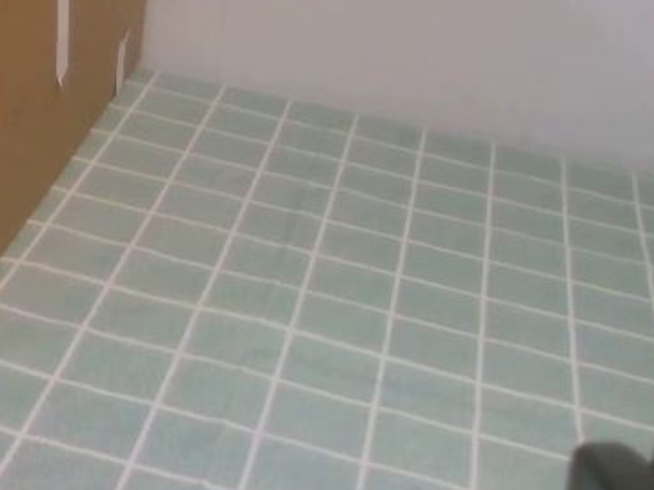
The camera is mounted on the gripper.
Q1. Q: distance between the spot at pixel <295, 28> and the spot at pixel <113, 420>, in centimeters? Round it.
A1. Around 37 centimeters

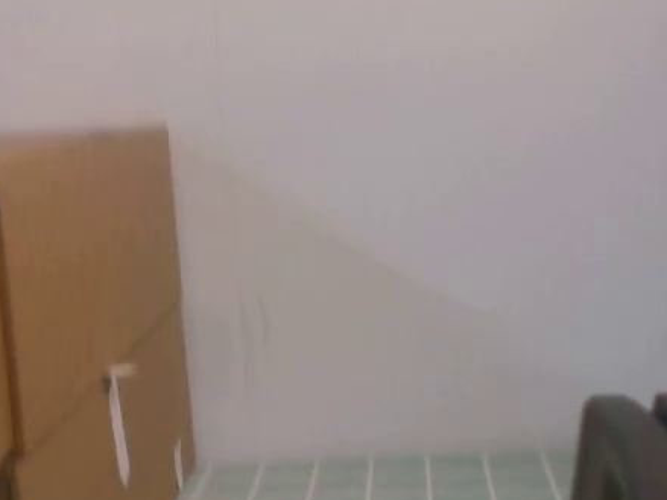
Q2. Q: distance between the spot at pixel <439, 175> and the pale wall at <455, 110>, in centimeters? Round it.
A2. Around 5 centimeters

